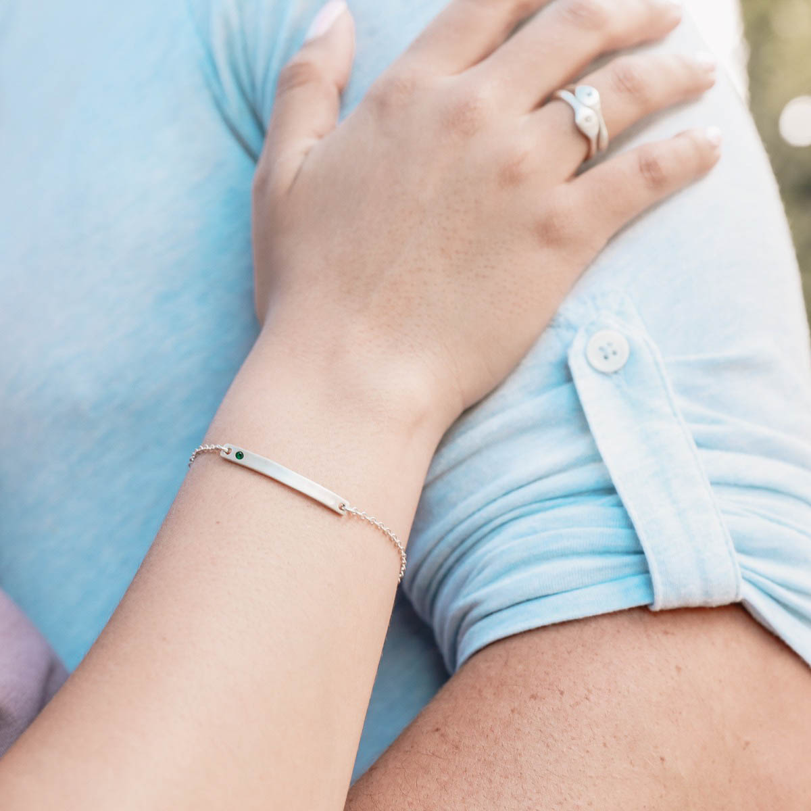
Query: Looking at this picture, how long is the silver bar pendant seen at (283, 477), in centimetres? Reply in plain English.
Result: Physically, the silver bar pendant seen at (283, 477) is about 3.4 cm in length.
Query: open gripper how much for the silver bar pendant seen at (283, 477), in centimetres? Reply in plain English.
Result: Side to side, the width of the silver bar pendant seen at (283, 477) is about 0.4 cm.
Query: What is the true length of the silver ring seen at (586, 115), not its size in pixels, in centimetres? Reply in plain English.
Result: In the real world, the longest dimension of the silver ring seen at (586, 115) is about 2.1 cm.
